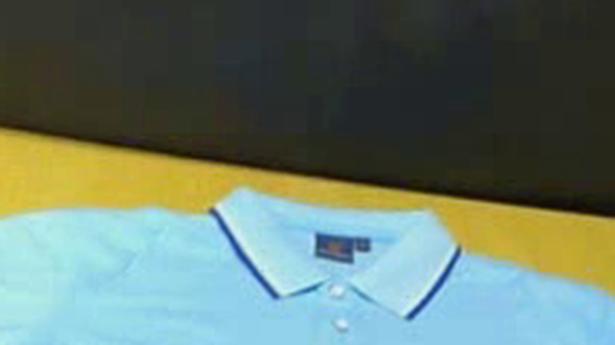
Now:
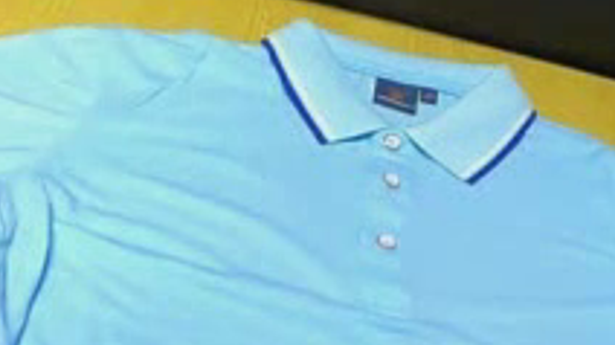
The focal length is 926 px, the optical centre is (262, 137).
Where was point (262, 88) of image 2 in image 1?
[216, 254]
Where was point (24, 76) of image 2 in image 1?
[4, 255]
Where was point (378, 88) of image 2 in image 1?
[318, 242]
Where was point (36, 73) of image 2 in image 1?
[14, 252]
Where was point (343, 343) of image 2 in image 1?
out of view
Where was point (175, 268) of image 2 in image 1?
out of view
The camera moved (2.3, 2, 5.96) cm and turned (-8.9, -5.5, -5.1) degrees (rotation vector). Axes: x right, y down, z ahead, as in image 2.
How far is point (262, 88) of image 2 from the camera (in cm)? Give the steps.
In image 1: (216, 254)
Lens distortion: too large to triangulate
Depth ~ 50.3 cm
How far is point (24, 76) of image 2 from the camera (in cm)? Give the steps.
In image 1: (4, 255)
Lens distortion: too large to triangulate
Depth ~ 46.8 cm
